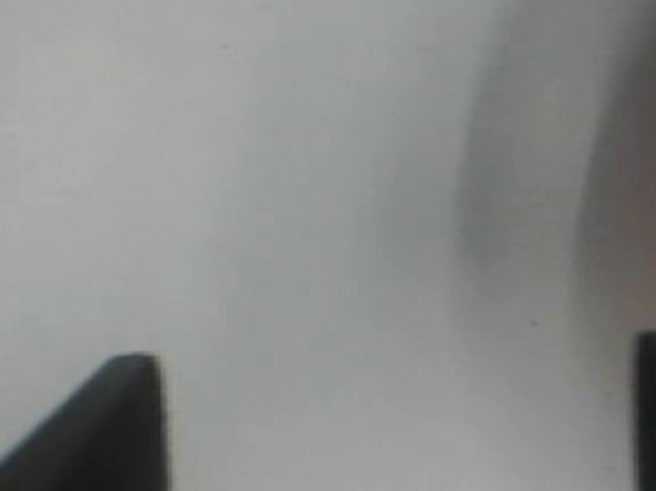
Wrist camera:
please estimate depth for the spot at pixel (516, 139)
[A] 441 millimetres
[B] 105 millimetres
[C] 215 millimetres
C
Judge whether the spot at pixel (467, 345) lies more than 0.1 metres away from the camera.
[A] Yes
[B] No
A
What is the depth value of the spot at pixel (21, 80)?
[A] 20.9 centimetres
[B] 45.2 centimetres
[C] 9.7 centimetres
A
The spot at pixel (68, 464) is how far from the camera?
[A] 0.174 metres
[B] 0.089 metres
B
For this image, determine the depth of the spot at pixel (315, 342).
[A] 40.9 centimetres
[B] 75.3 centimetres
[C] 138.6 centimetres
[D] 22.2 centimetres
D
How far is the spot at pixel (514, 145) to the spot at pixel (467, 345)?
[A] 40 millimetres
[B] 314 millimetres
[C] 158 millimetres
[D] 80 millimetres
A
